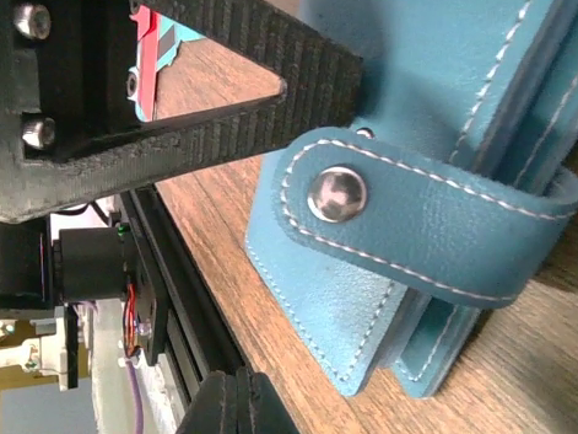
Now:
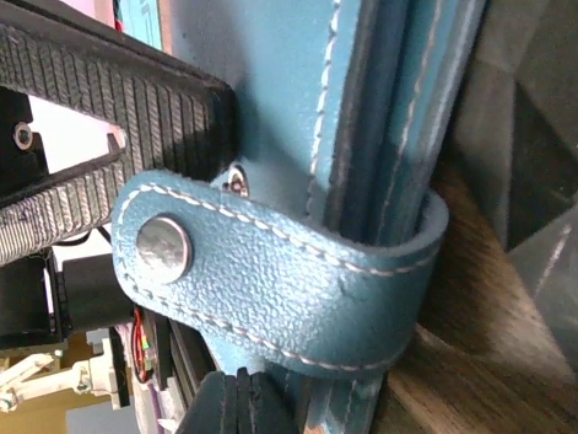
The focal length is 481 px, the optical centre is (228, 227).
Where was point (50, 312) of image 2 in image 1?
[44, 279]
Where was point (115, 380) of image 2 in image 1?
[66, 361]
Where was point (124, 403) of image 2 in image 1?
[72, 385]
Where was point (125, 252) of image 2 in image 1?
[291, 197]
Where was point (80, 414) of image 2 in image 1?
[18, 395]
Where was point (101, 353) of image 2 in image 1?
[52, 333]
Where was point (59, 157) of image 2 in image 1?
hidden
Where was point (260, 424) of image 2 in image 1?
on the gripper
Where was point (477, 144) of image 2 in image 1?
out of view
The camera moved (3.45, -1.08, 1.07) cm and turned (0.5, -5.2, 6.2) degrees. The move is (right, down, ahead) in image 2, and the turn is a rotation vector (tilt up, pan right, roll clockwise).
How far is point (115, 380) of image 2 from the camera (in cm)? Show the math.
In image 1: (66, 361)
Lens distortion: small
Without the rotation = (66, 361) rotated by (-0.5, 5.2, -6.2) degrees = (128, 376)
Disparity in x = 128 - 115 = 13 px
Pixels from centre = 128 - 228 = -100 px
Depth = (focal length * move right - pixels from centre * move ahead) / disparity = (481 * 3.45 - (-100) * 1.07) / 13 = (1659.45 - (-107)) / 13 = 1766.45 / 13 = 135.9 cm
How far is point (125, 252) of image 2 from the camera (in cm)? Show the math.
In image 1: (291, 197)
Lens distortion: small
Without the rotation = (291, 197) rotated by (-0.5, 5.2, -6.2) degrees = (332, 192)
Disparity in x = 332 - 125 = 207 px
Pixels from centre = 332 - 228 = 104 px
Depth = (focal length * move right - pixels from centre * move ahead) / disparity = (481 * 3.45 - 104 * 1.07) / 207 = (1659.45 - 111.28) / 207 = 1548.17 / 207 = 7.5 cm
